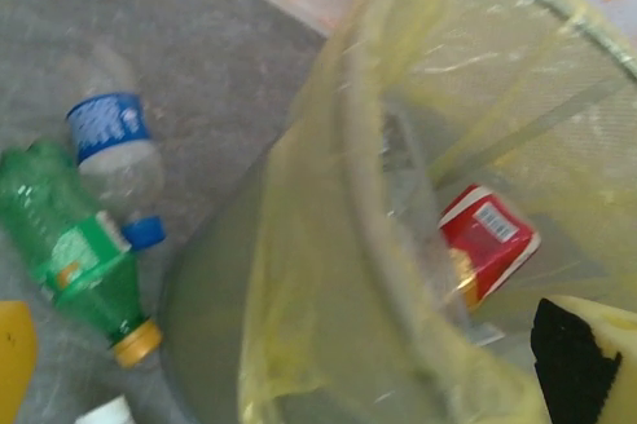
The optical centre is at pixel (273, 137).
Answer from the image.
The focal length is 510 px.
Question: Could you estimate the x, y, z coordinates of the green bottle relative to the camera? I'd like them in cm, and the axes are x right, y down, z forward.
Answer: [-12.1, 7.3, 31.3]

